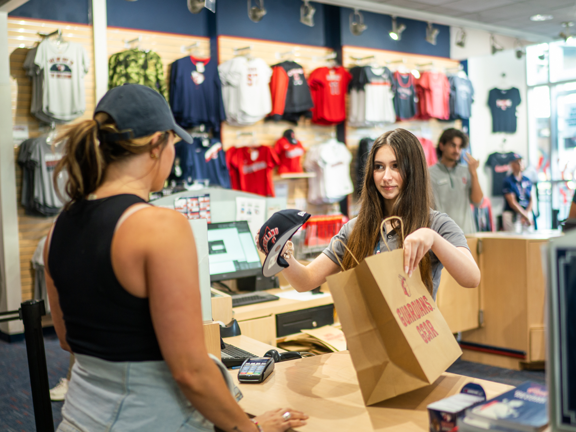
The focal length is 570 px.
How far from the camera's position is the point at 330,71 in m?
7.32

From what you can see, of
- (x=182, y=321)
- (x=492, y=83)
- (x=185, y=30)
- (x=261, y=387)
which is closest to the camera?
(x=182, y=321)

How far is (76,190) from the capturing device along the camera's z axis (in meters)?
1.16

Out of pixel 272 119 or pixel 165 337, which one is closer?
pixel 165 337

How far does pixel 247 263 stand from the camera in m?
3.51

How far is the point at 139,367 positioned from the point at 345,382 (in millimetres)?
708

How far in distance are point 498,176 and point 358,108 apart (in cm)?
336

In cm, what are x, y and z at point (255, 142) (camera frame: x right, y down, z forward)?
(-39, -88, 689)

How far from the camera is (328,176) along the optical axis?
718 centimetres

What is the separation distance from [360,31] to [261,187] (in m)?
2.15

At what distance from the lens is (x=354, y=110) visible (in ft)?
24.6

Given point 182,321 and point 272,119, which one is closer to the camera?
point 182,321

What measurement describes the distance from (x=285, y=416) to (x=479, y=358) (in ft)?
11.9

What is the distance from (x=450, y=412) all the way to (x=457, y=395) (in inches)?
4.4

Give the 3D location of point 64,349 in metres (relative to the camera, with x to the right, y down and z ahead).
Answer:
(-0.49, 0.29, 1.28)

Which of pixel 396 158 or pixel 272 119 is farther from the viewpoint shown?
pixel 272 119

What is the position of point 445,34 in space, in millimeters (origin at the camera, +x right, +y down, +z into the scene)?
(2468, -2832, 8954)

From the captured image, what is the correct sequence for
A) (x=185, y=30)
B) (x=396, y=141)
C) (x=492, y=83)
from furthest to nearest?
1. (x=492, y=83)
2. (x=185, y=30)
3. (x=396, y=141)

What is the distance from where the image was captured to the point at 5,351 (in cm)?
524

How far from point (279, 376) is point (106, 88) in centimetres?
493

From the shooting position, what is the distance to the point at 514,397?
3.55 feet

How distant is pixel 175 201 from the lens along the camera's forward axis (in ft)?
12.5

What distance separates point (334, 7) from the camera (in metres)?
7.67
